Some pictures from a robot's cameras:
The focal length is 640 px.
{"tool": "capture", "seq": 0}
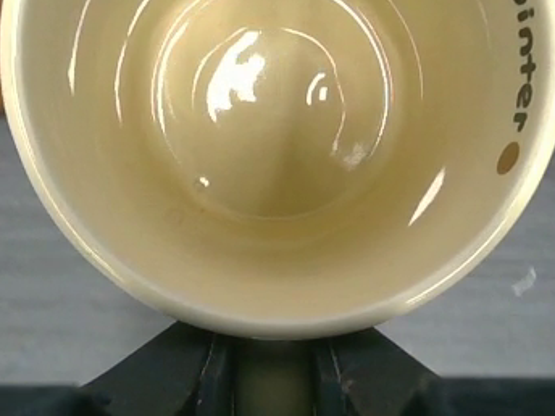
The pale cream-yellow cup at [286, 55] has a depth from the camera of 13.5cm.
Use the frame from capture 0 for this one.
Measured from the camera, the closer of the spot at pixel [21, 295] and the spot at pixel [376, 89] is the spot at pixel [376, 89].
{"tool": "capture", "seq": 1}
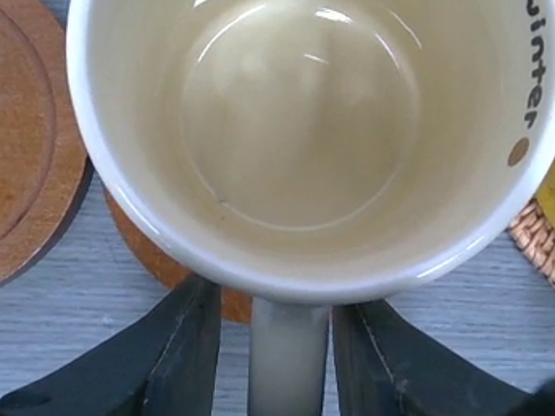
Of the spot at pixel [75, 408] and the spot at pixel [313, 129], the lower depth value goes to the spot at pixel [75, 408].
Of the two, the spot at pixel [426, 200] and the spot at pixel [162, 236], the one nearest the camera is the spot at pixel [162, 236].
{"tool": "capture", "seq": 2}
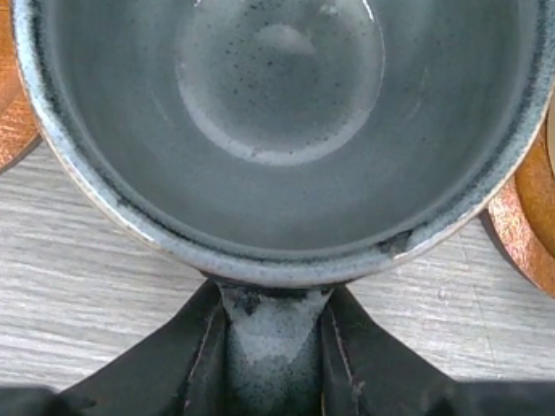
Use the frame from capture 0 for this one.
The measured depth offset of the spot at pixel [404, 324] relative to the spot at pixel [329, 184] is 9.9cm.
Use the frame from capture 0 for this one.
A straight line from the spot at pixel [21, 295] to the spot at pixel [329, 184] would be 14.1cm long.
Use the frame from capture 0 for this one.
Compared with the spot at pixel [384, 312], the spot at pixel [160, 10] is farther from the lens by 3.4cm.
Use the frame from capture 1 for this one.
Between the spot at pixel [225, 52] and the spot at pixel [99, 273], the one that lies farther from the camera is the spot at pixel [99, 273].
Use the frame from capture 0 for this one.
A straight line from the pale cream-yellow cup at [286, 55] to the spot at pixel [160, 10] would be 2.8cm long.
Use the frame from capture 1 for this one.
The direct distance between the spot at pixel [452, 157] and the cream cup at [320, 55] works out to 4.1cm.
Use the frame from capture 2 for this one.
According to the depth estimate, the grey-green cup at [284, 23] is 12.7cm from the camera.
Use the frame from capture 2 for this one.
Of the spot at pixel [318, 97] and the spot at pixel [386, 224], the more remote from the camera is the spot at pixel [318, 97].
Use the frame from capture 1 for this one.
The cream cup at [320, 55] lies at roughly 15.2cm from the camera.
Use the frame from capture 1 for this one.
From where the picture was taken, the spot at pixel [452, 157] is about 13.3cm away.
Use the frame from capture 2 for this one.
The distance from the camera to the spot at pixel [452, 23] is 11.3cm.
